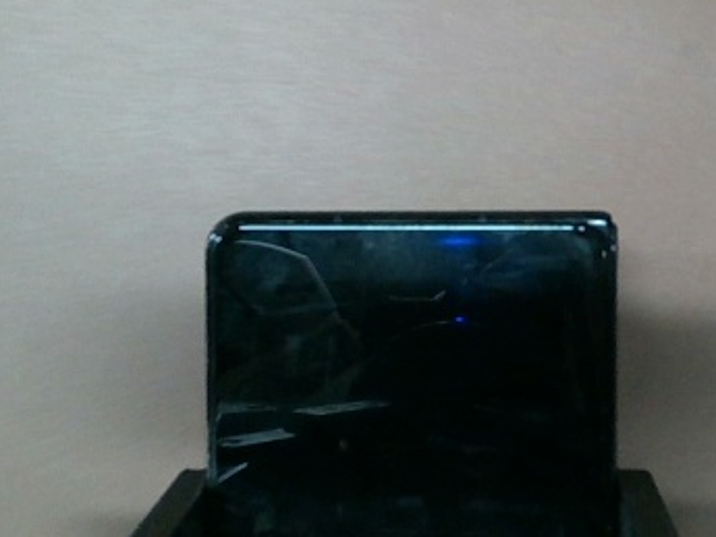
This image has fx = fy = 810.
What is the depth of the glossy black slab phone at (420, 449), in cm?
13.7
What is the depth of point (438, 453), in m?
0.133
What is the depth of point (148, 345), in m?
0.168
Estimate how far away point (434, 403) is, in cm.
13.4
